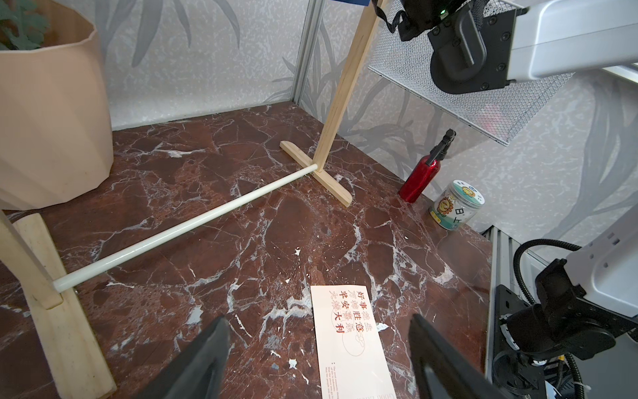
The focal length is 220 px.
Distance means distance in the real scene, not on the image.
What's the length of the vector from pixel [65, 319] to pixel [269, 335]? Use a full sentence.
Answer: A straight line from pixel [65, 319] to pixel [269, 335] would be 0.199 m long.
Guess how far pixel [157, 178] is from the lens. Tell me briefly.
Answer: From the lens, pixel [157, 178] is about 0.376 m away.
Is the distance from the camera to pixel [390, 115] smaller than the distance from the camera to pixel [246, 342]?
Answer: No.
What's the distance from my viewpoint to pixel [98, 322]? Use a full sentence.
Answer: Seen from the camera, pixel [98, 322] lies at a depth of 0.232 m.
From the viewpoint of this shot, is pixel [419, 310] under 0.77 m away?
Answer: Yes.
